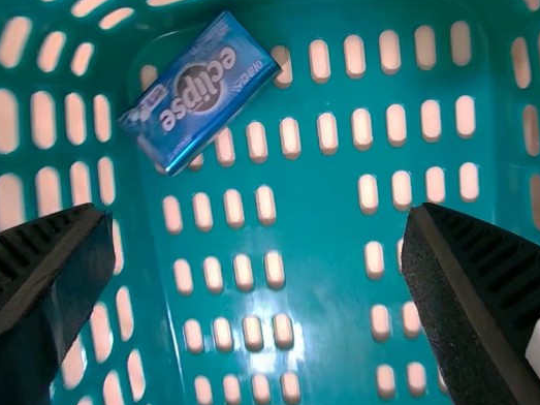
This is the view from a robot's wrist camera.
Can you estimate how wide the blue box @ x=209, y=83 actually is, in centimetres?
3.8 centimetres
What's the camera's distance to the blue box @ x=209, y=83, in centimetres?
19.4 centimetres
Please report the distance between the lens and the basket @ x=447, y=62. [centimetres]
20.8 centimetres
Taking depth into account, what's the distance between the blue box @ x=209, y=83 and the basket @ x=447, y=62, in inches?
4.8 inches
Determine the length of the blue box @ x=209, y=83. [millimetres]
76 millimetres
